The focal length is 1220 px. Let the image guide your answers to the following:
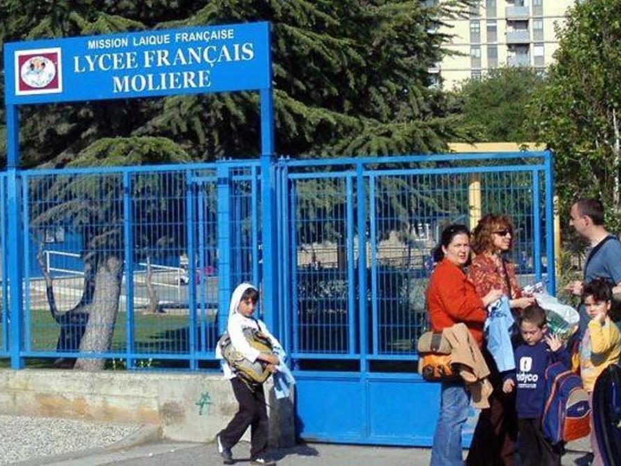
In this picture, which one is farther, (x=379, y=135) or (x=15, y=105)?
(x=379, y=135)

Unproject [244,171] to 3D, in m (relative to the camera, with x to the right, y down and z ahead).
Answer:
(-0.58, -0.54, 10.65)

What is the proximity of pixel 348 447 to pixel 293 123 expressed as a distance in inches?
189

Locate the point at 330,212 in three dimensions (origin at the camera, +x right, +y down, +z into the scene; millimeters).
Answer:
(166, -169, 10300)

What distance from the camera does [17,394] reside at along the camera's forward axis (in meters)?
11.3

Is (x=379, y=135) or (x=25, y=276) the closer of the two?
(x=25, y=276)

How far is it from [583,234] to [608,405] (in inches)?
112

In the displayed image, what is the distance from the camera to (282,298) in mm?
10459

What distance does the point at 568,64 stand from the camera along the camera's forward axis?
82.9 ft

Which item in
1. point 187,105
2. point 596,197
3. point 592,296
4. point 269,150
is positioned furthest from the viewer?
point 596,197

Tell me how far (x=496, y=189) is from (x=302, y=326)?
6.78 ft

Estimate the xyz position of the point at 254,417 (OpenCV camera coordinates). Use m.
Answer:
(-0.43, 1.44, 9.51)

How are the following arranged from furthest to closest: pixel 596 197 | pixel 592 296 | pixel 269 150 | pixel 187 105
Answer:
pixel 596 197 → pixel 187 105 → pixel 269 150 → pixel 592 296

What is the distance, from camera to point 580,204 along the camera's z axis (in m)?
8.64

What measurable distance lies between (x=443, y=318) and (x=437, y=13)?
34.9ft

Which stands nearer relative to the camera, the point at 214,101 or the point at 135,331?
the point at 135,331

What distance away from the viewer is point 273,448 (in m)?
10.2

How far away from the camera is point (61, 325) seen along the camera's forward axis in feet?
37.6

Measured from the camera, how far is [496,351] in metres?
8.01

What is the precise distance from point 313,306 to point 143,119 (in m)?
4.93

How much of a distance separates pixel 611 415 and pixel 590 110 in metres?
19.4

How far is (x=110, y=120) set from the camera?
14.2 meters

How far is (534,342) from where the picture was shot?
8412 millimetres
